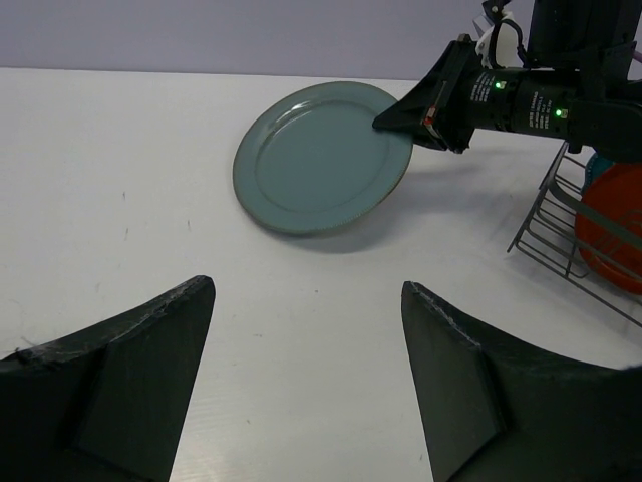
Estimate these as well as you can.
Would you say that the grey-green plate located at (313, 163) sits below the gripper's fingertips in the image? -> No.
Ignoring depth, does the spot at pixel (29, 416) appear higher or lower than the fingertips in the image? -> Lower.
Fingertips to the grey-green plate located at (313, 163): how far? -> Approximately 13.4in.
